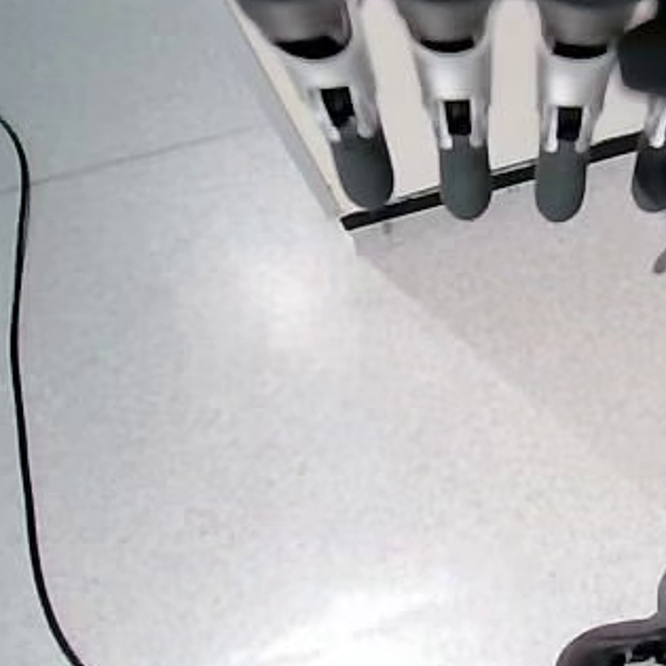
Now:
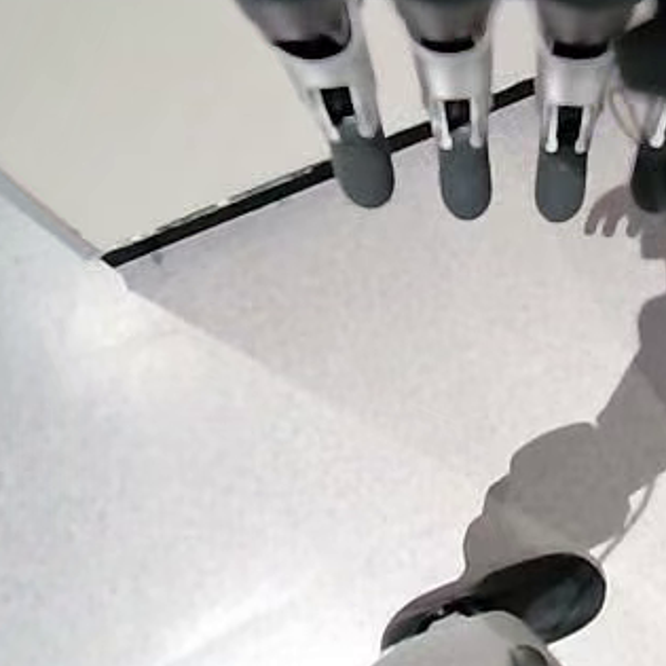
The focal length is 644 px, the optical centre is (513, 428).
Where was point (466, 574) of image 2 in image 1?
[656, 616]
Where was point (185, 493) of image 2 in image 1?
[380, 464]
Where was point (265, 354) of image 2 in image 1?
[477, 339]
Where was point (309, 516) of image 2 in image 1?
[497, 514]
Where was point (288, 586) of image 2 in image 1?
[467, 582]
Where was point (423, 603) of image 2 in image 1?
[607, 636]
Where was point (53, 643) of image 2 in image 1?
[237, 587]
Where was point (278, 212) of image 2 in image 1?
[510, 198]
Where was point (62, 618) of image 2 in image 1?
[249, 564]
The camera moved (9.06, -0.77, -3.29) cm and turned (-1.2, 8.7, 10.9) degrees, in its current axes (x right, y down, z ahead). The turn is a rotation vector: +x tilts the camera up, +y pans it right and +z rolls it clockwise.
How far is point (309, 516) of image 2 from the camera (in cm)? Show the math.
Same point in image 1: (497, 514)
Lens distortion: small
Corrected for the turn = (497, 514) rotated by (1.2, -8.7, -10.9) degrees = (414, 512)
Shift in x = 414 − 309 = 105 px
Pixels from centre = 414 − 513 = -99 px
Depth = (focal length × move right − pixels from centre × move ahead) / shift = (644 × 9.06 − (-99) × (-3.29)) / 105 = (5834.64 − 325.71) / 105 = 5508.93 / 105 = 52.5 cm
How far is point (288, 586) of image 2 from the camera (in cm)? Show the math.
Same point in image 1: (467, 582)
Lens distortion: small
Corrected for the turn = (467, 582) rotated by (1.2, -8.7, -10.9) degrees = (397, 586)
Shift in x = 397 − 288 = 109 px
Pixels from centre = 397 − 513 = -116 px
Depth = (focal length × move right − pixels from centre × move ahead) / shift = (644 × 9.06 − (-116) × (-3.29)) / 109 = (5834.64 − 381.64) / 109 = 5453 / 109 = 50.0 cm
